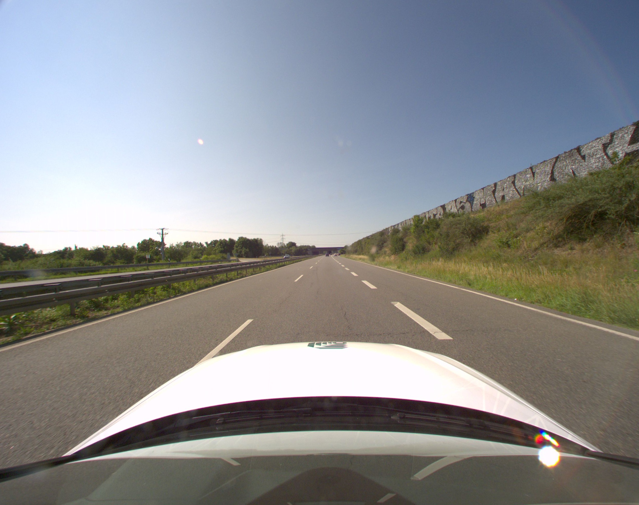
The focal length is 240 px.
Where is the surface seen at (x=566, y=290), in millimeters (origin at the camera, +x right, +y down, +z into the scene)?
(6421, 1029, 6332)

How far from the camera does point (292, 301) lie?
7.67 m

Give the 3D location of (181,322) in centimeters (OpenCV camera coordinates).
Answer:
(-331, 166, 558)

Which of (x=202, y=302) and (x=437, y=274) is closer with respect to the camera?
(x=202, y=302)

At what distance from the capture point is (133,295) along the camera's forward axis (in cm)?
914

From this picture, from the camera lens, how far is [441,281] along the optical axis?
39.9 ft

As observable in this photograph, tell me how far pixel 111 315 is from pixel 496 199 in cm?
2644

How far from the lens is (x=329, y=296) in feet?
27.8

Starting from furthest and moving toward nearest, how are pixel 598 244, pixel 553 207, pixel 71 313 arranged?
pixel 553 207 → pixel 598 244 → pixel 71 313

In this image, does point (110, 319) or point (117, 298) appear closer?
point (110, 319)

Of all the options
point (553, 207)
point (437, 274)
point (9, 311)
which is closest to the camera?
point (9, 311)

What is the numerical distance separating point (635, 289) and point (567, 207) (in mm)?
5693

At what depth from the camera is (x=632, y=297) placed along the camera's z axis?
17.2 ft

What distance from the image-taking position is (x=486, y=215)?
66.5 ft

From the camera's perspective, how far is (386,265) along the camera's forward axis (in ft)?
86.5

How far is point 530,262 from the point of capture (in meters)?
11.6

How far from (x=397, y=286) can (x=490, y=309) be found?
15.6ft

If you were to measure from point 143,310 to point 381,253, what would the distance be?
136 ft

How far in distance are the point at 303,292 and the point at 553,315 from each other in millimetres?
7329

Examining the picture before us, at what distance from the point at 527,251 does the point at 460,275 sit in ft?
14.6

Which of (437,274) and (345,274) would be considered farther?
(345,274)

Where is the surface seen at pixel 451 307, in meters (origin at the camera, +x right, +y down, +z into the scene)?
(3.42, 1.50, 6.41)

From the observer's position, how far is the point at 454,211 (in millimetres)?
27909
